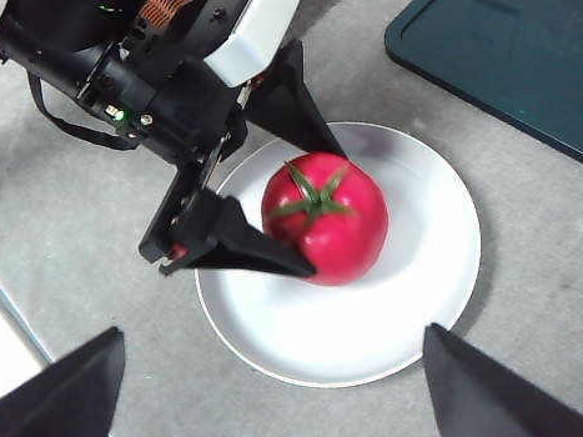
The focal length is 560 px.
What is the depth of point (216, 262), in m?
0.294
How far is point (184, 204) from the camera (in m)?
0.275
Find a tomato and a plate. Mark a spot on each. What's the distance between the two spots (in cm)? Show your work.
Tomato: at (326, 216), depth ~ 30.7 cm
Plate: at (413, 286), depth ~ 34.9 cm
Gap across the image ~ 7.3 cm
Depth gap = 34.9 - 30.7 = 4.2 cm
Distance = sqrt(gap across the image**2 + depth gap**2) = sqrt(7.3**2 + 4.2**2) = 8.4 cm
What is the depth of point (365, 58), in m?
0.448
